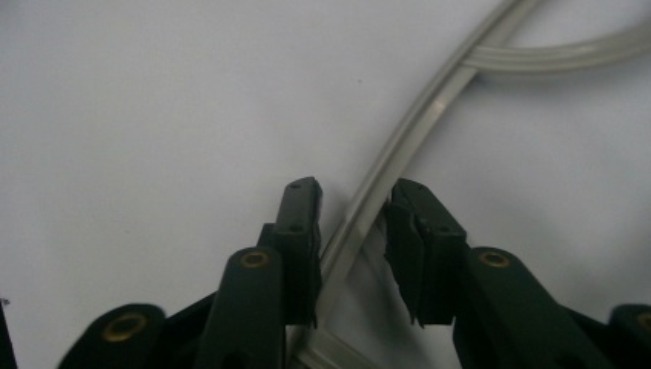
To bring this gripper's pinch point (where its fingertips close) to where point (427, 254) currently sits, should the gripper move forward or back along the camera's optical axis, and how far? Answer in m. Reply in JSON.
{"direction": "back", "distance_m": 0.043}

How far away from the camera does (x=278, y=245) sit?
2.76 inches

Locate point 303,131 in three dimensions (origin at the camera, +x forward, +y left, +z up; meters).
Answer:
(0.123, 0.008, 0.019)

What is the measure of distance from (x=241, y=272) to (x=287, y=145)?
0.068m

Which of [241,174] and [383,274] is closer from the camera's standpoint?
[383,274]

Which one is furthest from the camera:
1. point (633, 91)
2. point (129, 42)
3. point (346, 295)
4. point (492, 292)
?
point (129, 42)

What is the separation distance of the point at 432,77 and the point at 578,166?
5.7 centimetres

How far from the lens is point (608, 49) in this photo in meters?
0.119

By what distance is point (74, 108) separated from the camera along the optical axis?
0.446 feet

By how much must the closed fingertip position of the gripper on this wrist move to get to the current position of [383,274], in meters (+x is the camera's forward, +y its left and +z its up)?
(-0.018, -0.008, -0.019)

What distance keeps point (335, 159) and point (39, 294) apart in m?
0.116

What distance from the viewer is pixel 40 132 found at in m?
0.135

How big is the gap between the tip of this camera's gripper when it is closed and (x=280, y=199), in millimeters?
25

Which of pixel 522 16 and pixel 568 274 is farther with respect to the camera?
pixel 522 16

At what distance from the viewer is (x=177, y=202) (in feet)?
0.398

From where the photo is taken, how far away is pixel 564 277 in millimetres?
103

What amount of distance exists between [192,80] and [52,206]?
7.2cm

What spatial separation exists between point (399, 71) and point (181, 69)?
87mm

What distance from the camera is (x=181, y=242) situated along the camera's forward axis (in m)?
0.117

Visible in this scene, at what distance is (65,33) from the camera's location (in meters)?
0.146

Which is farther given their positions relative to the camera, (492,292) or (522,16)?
(522,16)

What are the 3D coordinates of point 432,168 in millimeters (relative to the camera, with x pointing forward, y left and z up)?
(115, -37, 5)

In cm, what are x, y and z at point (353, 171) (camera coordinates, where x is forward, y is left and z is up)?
(11.8, -1.0, 0.4)

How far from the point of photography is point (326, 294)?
92 mm

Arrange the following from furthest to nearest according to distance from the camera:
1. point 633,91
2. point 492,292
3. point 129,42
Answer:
point 129,42
point 633,91
point 492,292

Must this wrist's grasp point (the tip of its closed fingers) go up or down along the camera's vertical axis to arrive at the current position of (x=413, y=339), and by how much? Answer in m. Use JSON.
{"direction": "down", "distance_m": 0.036}
